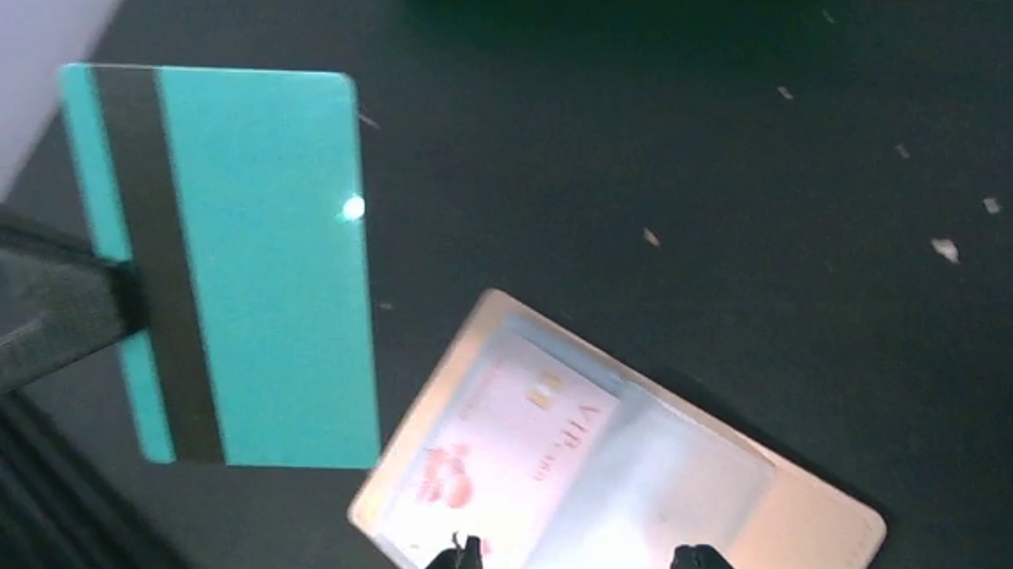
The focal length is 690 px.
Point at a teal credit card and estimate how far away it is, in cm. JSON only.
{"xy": [221, 182], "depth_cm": 13.3}
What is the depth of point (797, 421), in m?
0.21
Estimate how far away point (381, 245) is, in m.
0.31
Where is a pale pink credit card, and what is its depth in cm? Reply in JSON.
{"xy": [499, 464], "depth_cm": 23.5}
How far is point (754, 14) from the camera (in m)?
0.26
